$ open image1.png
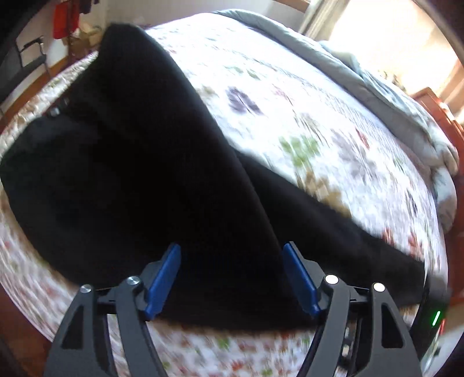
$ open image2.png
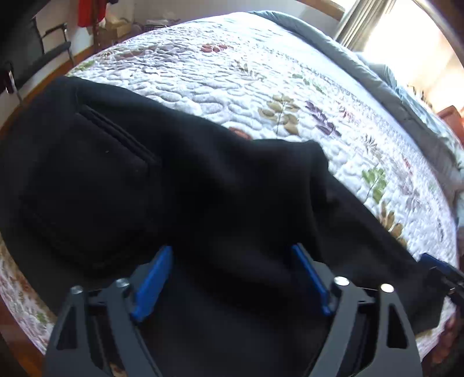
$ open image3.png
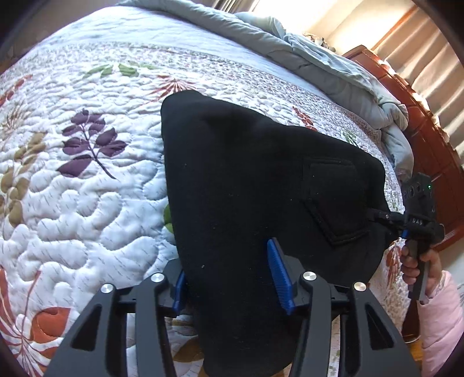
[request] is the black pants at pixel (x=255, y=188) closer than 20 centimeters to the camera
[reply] Yes.
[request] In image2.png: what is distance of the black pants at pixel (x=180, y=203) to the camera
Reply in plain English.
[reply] That's 11.0 centimeters.
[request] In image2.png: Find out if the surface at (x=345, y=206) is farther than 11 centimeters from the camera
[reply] Yes.
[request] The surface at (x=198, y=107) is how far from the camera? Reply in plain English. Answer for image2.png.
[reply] Somewhere near 17.1 centimeters.
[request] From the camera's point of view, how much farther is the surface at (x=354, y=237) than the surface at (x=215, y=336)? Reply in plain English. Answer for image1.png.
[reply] Something like 7.9 centimeters.
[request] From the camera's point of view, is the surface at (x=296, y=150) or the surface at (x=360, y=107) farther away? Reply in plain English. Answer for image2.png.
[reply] I'd go with the surface at (x=360, y=107).
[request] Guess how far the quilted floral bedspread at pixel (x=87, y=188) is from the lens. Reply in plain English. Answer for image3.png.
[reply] The quilted floral bedspread at pixel (x=87, y=188) sits about 9.6 centimeters away.
